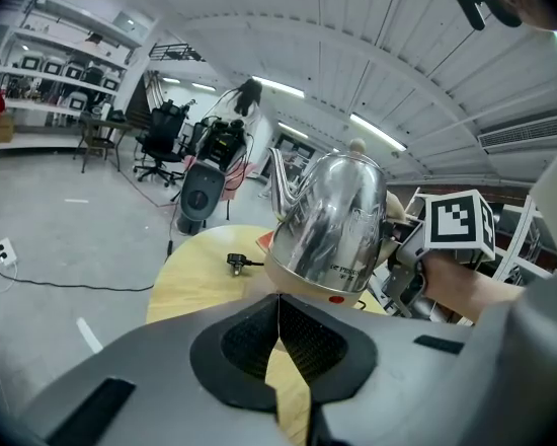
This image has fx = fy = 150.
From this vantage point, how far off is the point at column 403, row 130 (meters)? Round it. 2.22 m, roughly.
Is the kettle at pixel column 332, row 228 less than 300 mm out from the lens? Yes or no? Yes
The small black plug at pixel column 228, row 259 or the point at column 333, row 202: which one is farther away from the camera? It's the small black plug at pixel column 228, row 259.
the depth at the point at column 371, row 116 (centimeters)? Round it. I'd say 249 cm.
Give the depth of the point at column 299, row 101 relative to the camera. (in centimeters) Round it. I'd say 339 cm.
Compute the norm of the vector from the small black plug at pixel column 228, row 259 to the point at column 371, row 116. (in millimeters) Somewhere around 3771 mm.
